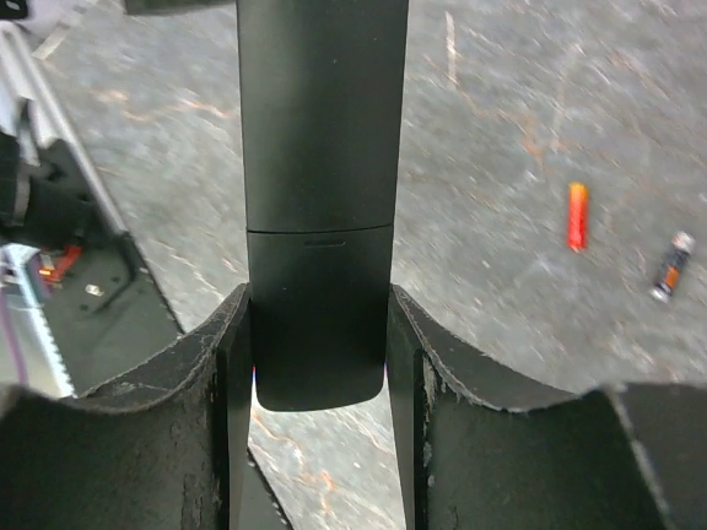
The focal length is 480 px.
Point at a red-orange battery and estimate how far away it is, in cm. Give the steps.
Position in the image: (578, 193)
Edges: (576, 250), (578, 183)
Span in the image = √((578 − 576)² + (250 − 183)²) = 67 px
Actual span ≈ 4.5 cm
Distance from the camera = focal length × actual span / span in the image = 480 × 4.5 / 67 = 32.2 cm
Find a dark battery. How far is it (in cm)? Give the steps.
Position in the image: (674, 263)
Edges: (658, 298), (687, 234)
Span in the image = √((687 − 658)² + (298 − 234)²) = 70 px
Actual span ≈ 4.3 cm
Distance from the camera = focal length × actual span / span in the image = 480 × 4.3 / 70 = 29.5 cm
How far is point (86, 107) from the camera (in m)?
0.51
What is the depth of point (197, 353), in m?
0.09
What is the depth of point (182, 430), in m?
0.07
